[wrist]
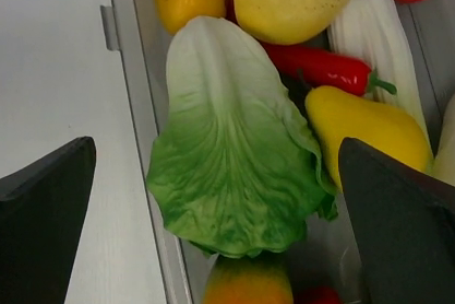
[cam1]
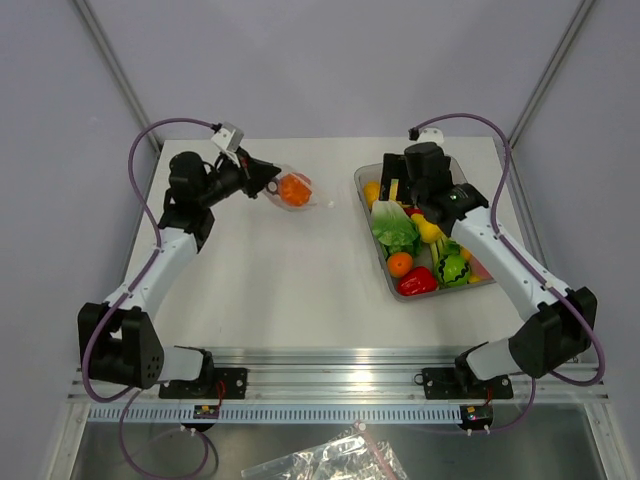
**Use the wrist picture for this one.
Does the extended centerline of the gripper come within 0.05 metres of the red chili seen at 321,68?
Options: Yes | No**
No

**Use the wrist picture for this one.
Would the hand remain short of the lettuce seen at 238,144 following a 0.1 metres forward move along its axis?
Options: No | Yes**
No

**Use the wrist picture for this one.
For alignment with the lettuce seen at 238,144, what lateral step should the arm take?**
Right 0.014 metres

